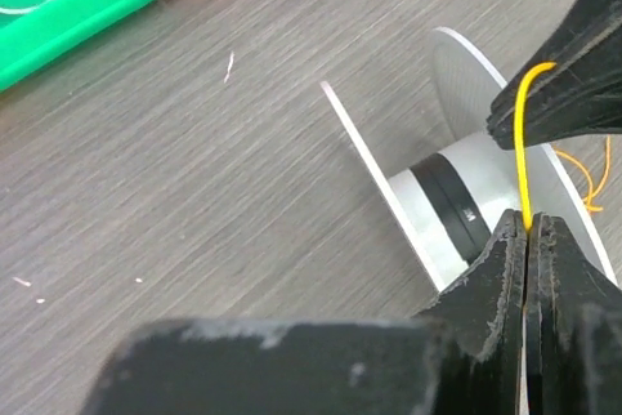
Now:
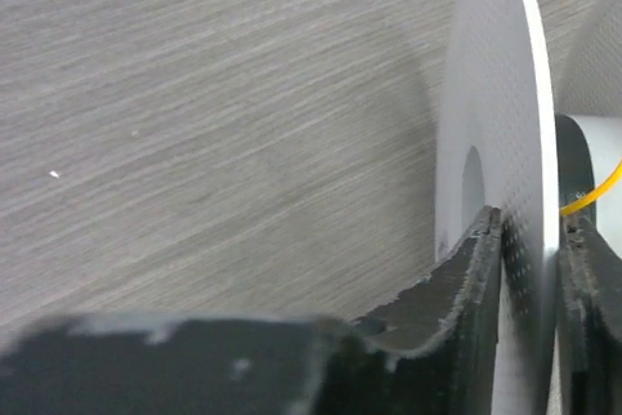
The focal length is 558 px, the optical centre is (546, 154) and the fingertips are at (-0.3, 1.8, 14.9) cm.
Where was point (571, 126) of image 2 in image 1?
[443, 161]
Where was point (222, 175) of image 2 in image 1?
[250, 249]
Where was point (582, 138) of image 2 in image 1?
[452, 168]
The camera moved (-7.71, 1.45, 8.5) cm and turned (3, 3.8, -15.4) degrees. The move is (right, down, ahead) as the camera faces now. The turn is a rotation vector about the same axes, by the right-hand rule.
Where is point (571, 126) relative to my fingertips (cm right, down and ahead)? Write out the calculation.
Same point in image 1: (443, 161)
Lens distortion: small
Corrected for the turn = (443, 161) rotated by (-3, -3.8, 15.4) degrees = (402, 157)
Disparity in x = 402 - 571 = -169 px
Pixels from centre = 402 - 546 = -144 px
Depth = (focal length · move right - pixels from centre · move ahead) / disparity = (558 · (-7.71) - (-144) · 8.5) / (-169) = (-4302.18 - (-1224)) / (-169) = -3078.18 / (-169) = 18.2 cm
Right of the camera = (x - centre x) · depth / focal length = (571 - 546) · 18.2 / 558 = 0.8 cm
Down from the camera = (y - centre y) · depth / focal length = (126 - 154) · 18.2 / 558 = -0.9 cm
From the fingertips = (right, down, depth) - fingertips = (0.8, -0.9, 18.2) - (-0.3, 1.8, 14.9) = (1.1, -2.7, 3.3) cm
Would the fingertips close on that exact spot? no
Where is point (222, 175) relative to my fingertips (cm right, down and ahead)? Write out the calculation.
Same point in image 1: (250, 249)
Lens distortion: small
Corrected for the turn = (250, 249) rotated by (-3, -3.8, 15.4) degrees = (179, 192)
Disparity in x = 179 - 222 = -43 px
Pixels from centre = 179 - 546 = -367 px
Depth = (focal length · move right - pixels from centre · move ahead) / disparity = (558 · (-7.71) - (-367) · 8.5) / (-43) = (-4302.18 - (-3119.5)) / (-43) = -1182.68 / (-43) = 27.5 cm
Right of the camera ≈ -16.2 cm
Down from the camera ≈ 1.0 cm
From the fingertips = (right, down, depth) - fingertips = (-16.2, 1.0, 27.5) - (-0.3, 1.8, 14.9) = (-15.9, -0.8, 12.6) cm
Would the fingertips close on that exact spot? no
